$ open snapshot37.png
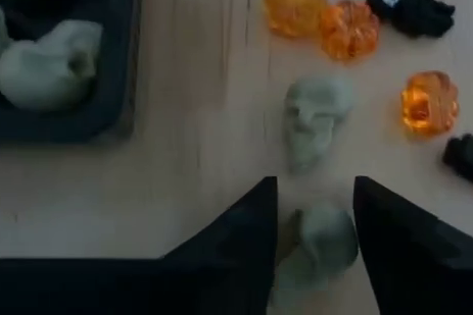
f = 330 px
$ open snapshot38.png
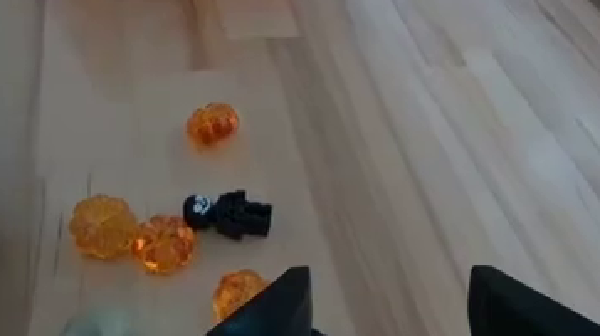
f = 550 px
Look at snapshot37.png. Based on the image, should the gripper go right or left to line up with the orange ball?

Right

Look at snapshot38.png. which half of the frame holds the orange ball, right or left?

Left

